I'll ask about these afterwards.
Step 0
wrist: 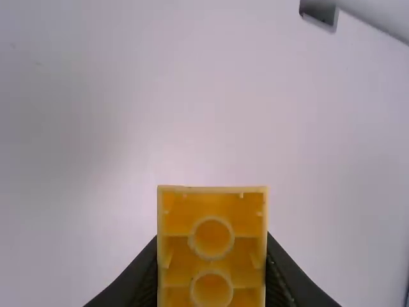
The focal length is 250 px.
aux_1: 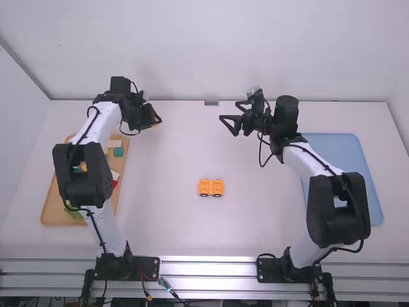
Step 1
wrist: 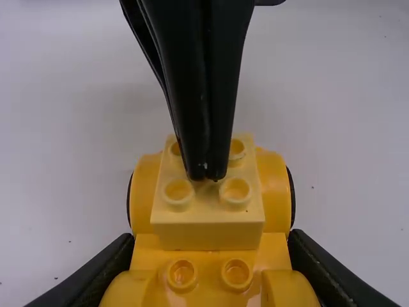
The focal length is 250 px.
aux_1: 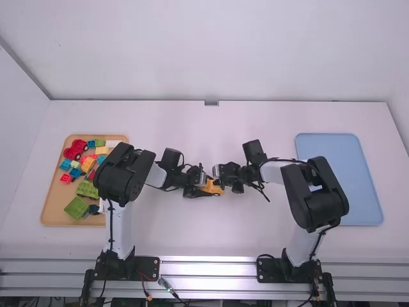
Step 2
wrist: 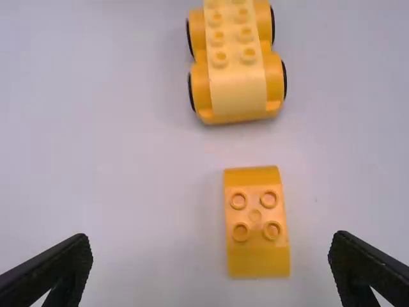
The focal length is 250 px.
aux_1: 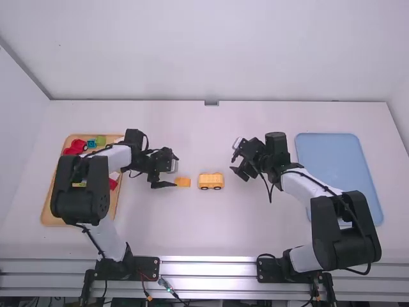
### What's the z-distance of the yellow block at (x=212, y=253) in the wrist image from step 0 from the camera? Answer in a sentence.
The yellow block at (x=212, y=253) in the wrist image from step 0 sits 0.066 m from the camera.

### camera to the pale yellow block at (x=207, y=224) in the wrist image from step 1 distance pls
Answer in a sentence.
The distance from the camera to the pale yellow block at (x=207, y=224) in the wrist image from step 1 is 0.072 m.

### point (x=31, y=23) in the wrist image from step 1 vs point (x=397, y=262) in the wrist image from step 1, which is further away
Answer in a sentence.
Between point (x=31, y=23) in the wrist image from step 1 and point (x=397, y=262) in the wrist image from step 1, the more distant from the lens is point (x=31, y=23) in the wrist image from step 1.

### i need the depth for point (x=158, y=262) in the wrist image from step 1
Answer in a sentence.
Relative to the camera, point (x=158, y=262) in the wrist image from step 1 sits at a depth of 0.078 m.

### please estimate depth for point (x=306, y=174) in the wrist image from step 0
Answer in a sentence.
Point (x=306, y=174) in the wrist image from step 0 lies at roughly 0.319 m from the camera.

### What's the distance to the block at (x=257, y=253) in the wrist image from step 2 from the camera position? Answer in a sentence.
The depth of the block at (x=257, y=253) in the wrist image from step 2 is 0.123 m.

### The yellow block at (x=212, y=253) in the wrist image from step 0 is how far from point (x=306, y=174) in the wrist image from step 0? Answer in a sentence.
The segment joining point (x=306, y=174) in the wrist image from step 0 and the yellow block at (x=212, y=253) in the wrist image from step 0 has a length of 0.281 m.

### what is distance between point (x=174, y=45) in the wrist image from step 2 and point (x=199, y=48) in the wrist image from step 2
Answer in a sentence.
The 3D distance between point (x=174, y=45) in the wrist image from step 2 and point (x=199, y=48) in the wrist image from step 2 comes to 0.049 m.

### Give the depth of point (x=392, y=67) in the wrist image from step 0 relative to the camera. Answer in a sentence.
The estimated depth of point (x=392, y=67) in the wrist image from step 0 from the camera is 0.386 m.

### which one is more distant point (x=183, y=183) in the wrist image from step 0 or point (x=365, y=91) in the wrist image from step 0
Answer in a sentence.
For point (x=183, y=183) in the wrist image from step 0 versus point (x=365, y=91) in the wrist image from step 0, the deeper object is point (x=365, y=91) in the wrist image from step 0.

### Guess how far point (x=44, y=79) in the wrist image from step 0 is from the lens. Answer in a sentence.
Judging by eye, point (x=44, y=79) in the wrist image from step 0 is 0.175 m from the camera.

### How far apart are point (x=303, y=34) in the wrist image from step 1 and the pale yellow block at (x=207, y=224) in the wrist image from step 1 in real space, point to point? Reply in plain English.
Straight-line distance, point (x=303, y=34) in the wrist image from step 1 to the pale yellow block at (x=207, y=224) in the wrist image from step 1: 0.216 m.

